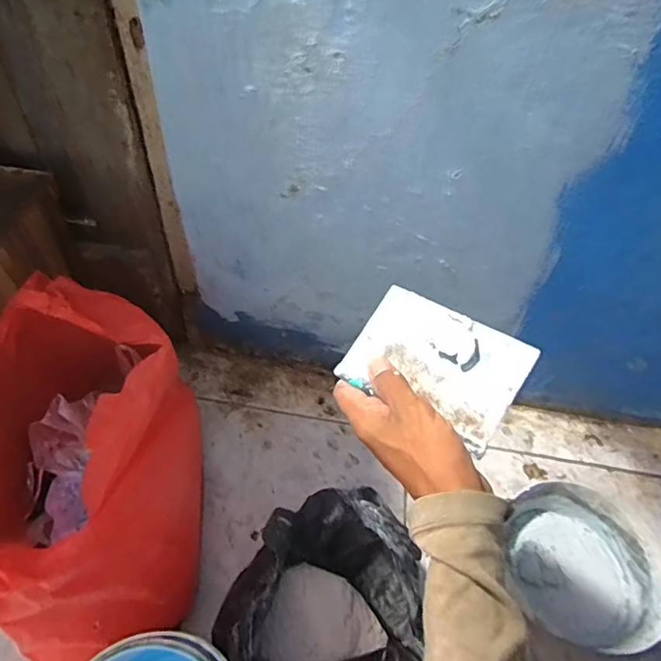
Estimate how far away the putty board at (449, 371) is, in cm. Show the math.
Endpoints: (365, 324), (510, 406)
Actual size ~ 12.5 cm
Apparent size = sqrt((510 - 365)**2 + (406 - 324)**2) = 167 px
Focal length ~ 500 px
Depth = focal length * actual size / apparent size = 500 * 12.5 / 167 = 37.4 cm
